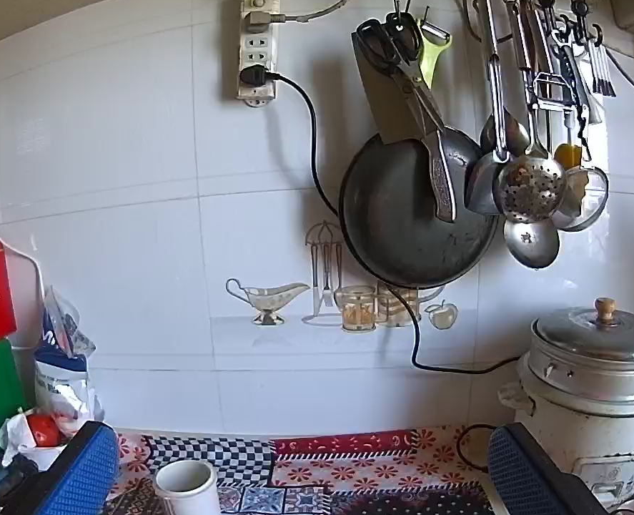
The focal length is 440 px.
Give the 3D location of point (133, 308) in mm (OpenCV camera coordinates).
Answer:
(-320, 85, 720)

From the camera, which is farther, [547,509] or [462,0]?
[462,0]

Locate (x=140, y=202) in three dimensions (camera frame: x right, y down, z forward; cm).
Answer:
(-29.2, -9.6, 69.2)

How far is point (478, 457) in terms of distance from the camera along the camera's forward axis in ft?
2.25

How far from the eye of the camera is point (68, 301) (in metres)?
0.72

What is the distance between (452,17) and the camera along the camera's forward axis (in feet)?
2.03

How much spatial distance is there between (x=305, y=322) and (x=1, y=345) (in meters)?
0.57

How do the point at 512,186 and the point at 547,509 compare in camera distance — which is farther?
the point at 512,186

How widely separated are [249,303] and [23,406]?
1.672 ft

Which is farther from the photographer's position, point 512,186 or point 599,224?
point 599,224

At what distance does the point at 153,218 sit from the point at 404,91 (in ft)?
1.44

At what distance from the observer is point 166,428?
751mm

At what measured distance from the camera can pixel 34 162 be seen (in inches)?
27.11

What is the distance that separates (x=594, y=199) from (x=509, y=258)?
0.18m

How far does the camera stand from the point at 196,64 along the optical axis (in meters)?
0.65

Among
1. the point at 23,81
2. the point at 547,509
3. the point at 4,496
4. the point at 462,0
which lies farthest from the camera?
the point at 23,81

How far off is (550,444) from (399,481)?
26.5 cm

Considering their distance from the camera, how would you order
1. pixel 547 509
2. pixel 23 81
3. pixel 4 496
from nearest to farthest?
pixel 547 509 < pixel 4 496 < pixel 23 81

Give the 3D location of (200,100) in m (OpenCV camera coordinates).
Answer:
(-0.183, -0.255, 0.662)

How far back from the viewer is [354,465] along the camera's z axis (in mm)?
704

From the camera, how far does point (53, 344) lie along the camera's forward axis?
1.976 feet

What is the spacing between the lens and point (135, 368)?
73.7cm

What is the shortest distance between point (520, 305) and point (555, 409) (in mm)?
226
